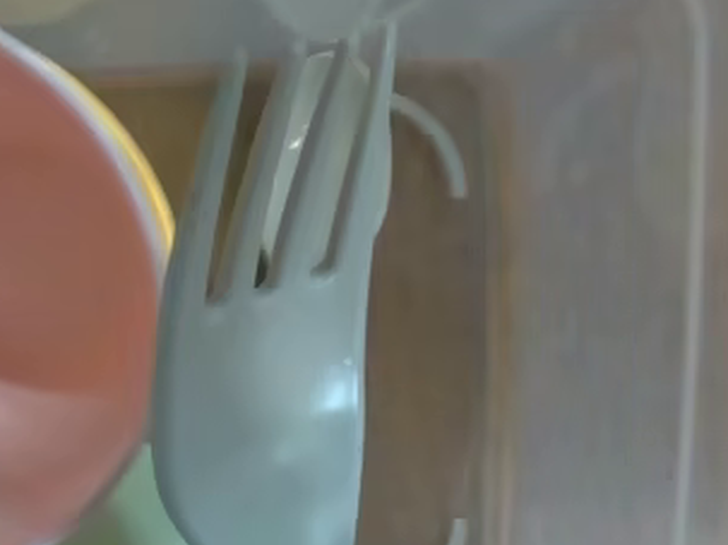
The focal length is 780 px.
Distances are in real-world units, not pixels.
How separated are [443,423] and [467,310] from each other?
0.105 ft

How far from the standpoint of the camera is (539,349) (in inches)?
8.40

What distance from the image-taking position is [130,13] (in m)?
0.19

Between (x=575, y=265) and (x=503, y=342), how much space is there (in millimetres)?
27

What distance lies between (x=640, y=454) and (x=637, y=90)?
0.10 m

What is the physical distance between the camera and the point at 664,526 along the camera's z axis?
0.741 ft

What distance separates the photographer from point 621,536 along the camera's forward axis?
225mm

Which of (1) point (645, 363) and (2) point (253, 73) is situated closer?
(2) point (253, 73)

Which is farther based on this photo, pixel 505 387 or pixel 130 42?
pixel 505 387

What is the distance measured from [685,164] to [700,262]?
0.03 metres

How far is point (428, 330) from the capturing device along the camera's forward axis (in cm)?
21.0

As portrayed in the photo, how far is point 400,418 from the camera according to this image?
0.698 ft

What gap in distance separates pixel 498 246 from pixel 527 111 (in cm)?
3.4

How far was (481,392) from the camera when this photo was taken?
21.4 cm

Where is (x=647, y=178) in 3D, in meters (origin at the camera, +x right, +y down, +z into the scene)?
(0.073, -0.024, 0.209)

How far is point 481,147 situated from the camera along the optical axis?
0.667ft

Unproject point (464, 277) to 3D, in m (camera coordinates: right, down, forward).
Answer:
(0.026, 0.002, 0.208)

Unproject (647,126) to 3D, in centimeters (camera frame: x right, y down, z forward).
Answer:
(7.1, -3.7, 20.6)

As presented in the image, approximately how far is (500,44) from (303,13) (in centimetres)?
4.9

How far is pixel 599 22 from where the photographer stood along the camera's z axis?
20.1 cm

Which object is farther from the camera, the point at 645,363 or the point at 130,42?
the point at 645,363
